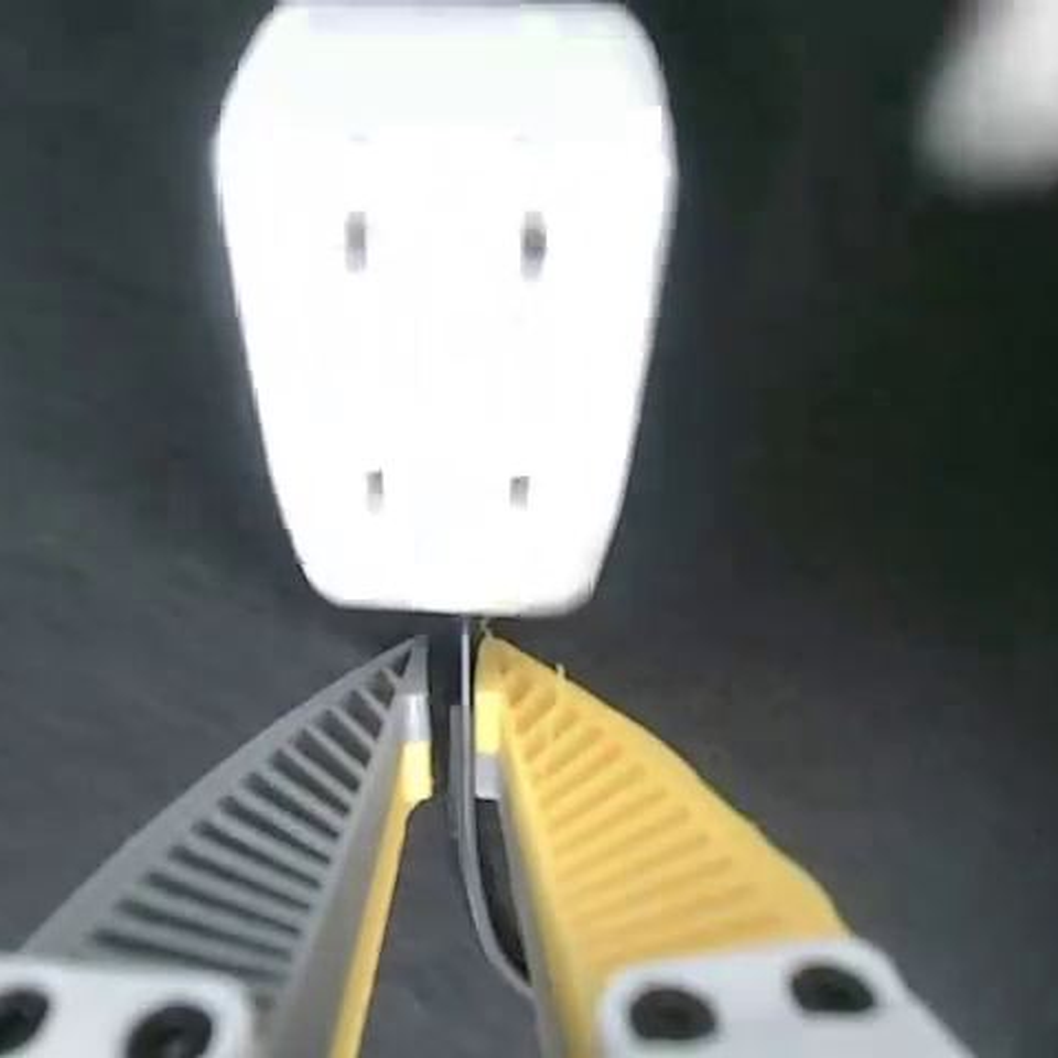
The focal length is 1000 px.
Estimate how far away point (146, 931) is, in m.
0.082
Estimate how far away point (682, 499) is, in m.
0.111
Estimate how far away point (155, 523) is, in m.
0.104
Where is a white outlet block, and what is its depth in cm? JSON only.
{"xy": [448, 177], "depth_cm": 6.7}
